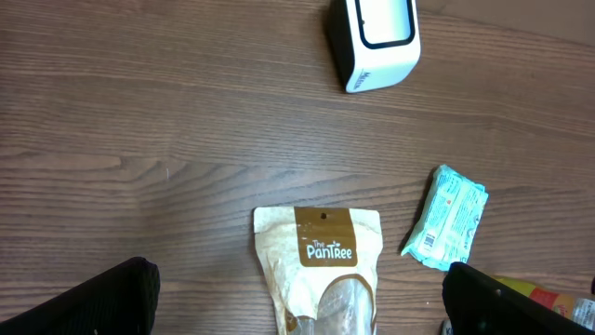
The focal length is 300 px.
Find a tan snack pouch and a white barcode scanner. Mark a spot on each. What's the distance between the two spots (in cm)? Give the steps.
Tan snack pouch: at (319, 243), depth ≈ 31.6 cm
White barcode scanner: at (373, 32), depth ≈ 32.9 cm
Gap across the image ≈ 23.5 cm
Depth gap = 32.9 - 31.6 = 1.3 cm
Straight-line distance = √(gap across the image² + depth gap²) = √(23.5² + 1.3²) = 23.5 cm
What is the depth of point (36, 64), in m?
0.31
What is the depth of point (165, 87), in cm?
33.7
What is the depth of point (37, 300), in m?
0.28
